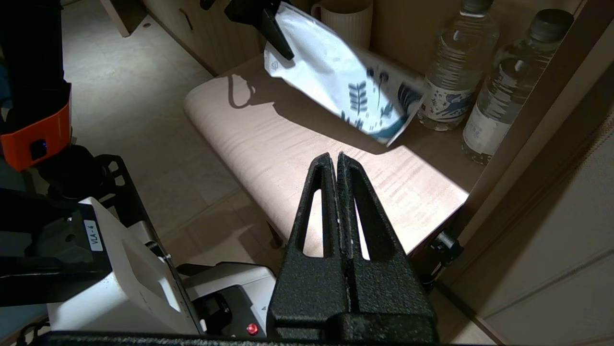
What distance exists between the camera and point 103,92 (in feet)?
7.32

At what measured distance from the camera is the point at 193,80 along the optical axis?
2.17 meters

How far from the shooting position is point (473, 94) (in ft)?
1.39

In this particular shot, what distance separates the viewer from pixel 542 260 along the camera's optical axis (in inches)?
23.31

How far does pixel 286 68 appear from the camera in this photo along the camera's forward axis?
0.46 meters

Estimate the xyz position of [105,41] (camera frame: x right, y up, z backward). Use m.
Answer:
(-1.824, 1.177, -2.744)

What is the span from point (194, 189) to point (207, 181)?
2.98 inches

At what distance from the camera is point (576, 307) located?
0.59 m

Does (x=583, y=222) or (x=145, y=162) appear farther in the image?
(x=145, y=162)

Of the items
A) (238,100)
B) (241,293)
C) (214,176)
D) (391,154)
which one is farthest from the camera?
(214,176)

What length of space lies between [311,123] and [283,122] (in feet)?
0.15

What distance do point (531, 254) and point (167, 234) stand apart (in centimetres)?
136.4

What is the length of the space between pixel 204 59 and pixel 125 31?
3.917 feet

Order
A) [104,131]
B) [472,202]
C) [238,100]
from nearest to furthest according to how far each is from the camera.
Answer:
1. [472,202]
2. [238,100]
3. [104,131]

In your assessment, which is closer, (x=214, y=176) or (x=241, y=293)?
(x=241, y=293)

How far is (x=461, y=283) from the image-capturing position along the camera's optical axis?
0.90 m

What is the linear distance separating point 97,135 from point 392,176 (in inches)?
83.32

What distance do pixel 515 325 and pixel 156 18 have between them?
125.84 inches

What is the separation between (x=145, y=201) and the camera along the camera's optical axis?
1.56 m

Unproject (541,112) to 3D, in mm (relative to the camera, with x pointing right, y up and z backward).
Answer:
(190, 49, -249)

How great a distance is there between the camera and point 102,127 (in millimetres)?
1991

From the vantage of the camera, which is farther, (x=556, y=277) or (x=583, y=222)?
(x=556, y=277)

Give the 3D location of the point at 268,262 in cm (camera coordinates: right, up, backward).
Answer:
(-16.2, -36.3, -125.0)
